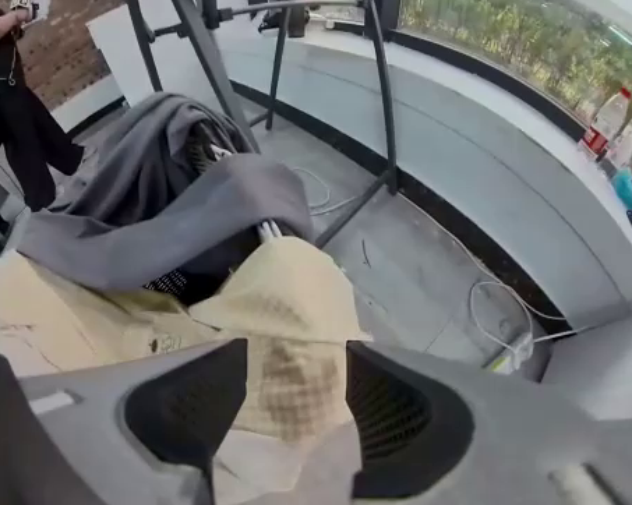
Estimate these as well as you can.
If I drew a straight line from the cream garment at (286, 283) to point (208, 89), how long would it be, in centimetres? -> ~156.3 centimetres
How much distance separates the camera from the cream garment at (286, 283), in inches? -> ~5.0 inches
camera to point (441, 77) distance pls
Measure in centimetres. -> ~39.5 centimetres
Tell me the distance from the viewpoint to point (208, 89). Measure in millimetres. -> ~1040 millimetres
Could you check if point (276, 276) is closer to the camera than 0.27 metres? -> yes
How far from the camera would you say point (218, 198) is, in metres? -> ~0.160 metres
